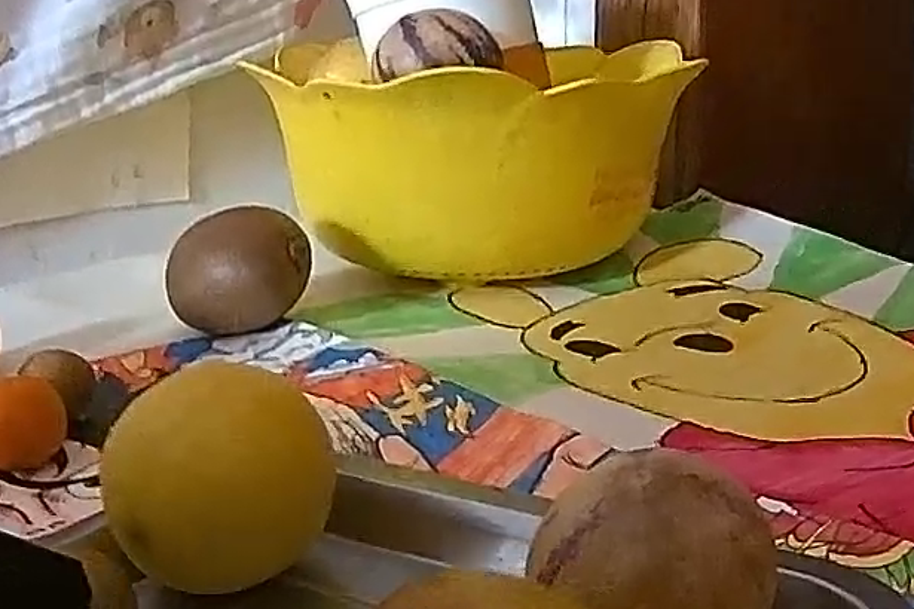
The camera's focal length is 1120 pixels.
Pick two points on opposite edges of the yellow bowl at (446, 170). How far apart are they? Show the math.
Real span ≈ 16.2 cm
Opposite edges: (288, 165), (657, 160)
Span in pixels = √((657 - 288)² + (165 - 160)²) = 369 px
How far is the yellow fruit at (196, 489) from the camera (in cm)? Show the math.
Real span ≈ 5.5 cm
Opposite edges: (116, 535), (320, 420)
Span in pixels = √((320 - 116)² + (535 - 420)²) = 234 px
Depth = focal length × real span / span in pixels = 1120 × 5.5 / 234 = 26.3 cm
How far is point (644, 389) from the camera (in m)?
0.383
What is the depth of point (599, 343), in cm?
42.9
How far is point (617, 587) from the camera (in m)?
0.198
